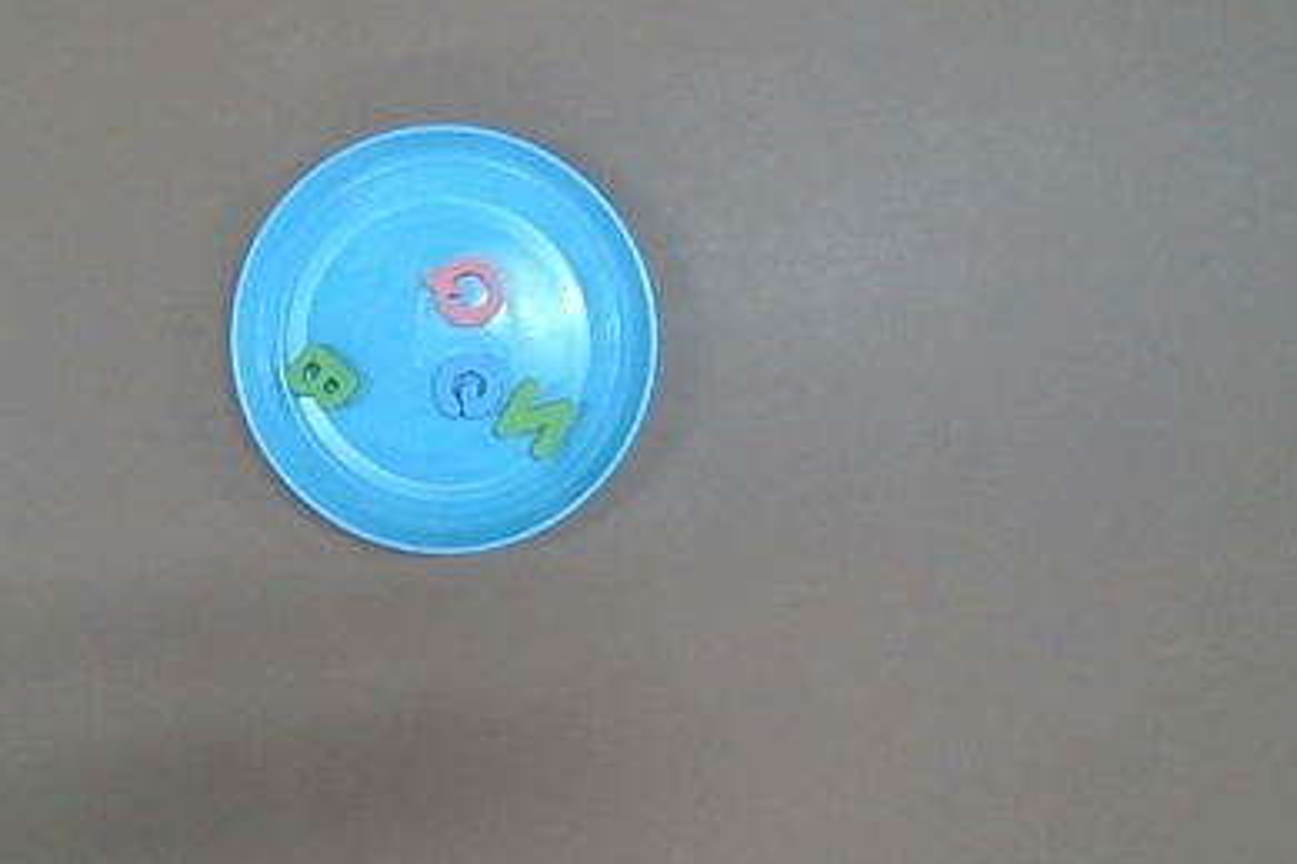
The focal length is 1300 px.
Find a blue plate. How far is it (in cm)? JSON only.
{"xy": [441, 325], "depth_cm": 61.7}
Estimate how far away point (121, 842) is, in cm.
64.3
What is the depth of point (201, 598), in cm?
63.4
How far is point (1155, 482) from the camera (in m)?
0.613
